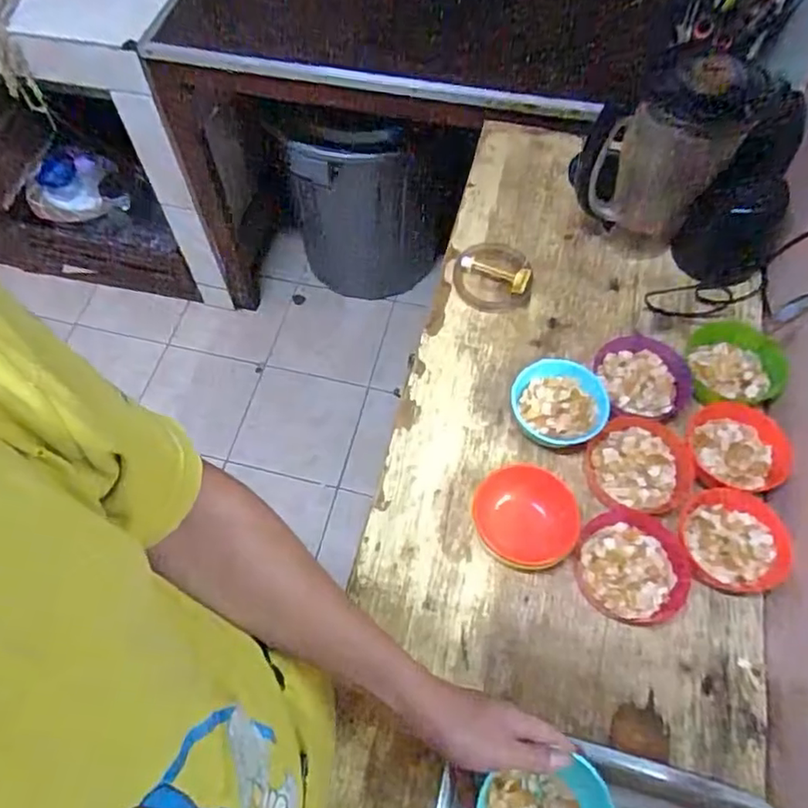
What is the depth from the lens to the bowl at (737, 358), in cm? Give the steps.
Opposite edges: (688, 363), (787, 363)
Real span parallel to the image plane ≈ 12.7 cm
Apparent span = 787 - 688 = 99 px
Focal length ≈ 620 px
Distance from the camera = focal length * real span / apparent span = 620 * 12.7 / 99 = 79.5 cm
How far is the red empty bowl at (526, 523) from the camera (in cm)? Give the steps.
Opposite edges: (471, 515), (580, 515)
Real span parallel to the image plane ≈ 12.4 cm
Apparent span = 580 - 471 = 109 px
Distance from the camera = focal length * real span / apparent span = 620 * 12.4 / 109 = 70.5 cm
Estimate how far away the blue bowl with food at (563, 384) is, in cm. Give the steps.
Opposite edges: (509, 403), (610, 403)
Real span parallel to the image plane ≈ 12.5 cm
Apparent span = 610 - 509 = 101 px
Distance from the camera = focal length * real span / apparent span = 620 * 12.5 / 101 = 76.7 cm
